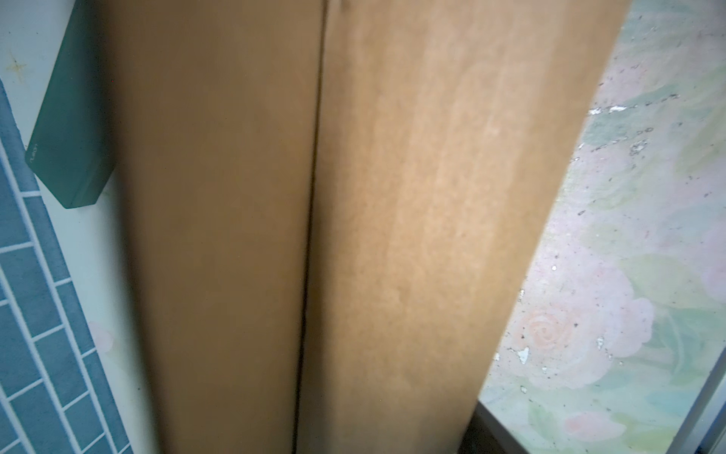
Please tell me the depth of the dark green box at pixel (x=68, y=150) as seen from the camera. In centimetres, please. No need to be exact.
27 cm
